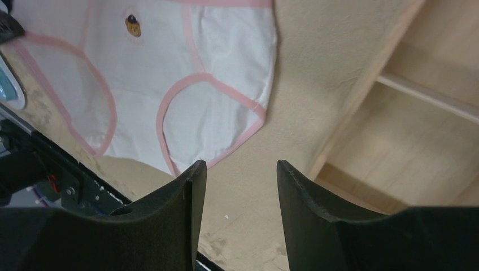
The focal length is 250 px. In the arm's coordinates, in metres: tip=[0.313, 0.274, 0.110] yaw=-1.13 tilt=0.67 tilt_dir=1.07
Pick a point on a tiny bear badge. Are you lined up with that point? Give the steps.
Tiny bear badge: pixel (133, 26)
Where the gripper would land if it went straight down: (286, 121)
Error right in the picture ≈ -0.172 m
Error up in the picture ≈ 0.087 m
Picture right, in the arm's axes = (cos(yaw), sin(yaw)) = (cos(-1.13), sin(-1.13)) = (0.427, -0.904)
Picture up, in the arm's axes = (-sin(yaw), cos(yaw)) = (0.904, 0.427)
Move = error right × picture right + error up × picture up = -0.172 × (0.427, -0.904) + 0.087 × (0.904, 0.427) = (0.005, 0.193) m
Goal = tip + move = (0.313, 0.274) + (0.005, 0.193) = (0.318, 0.467) m
Length of the move = √(0.005² + 0.193²) = 0.193 m
Lined up (within 0.02 m)? 0.193 ≥ 0.02, so no
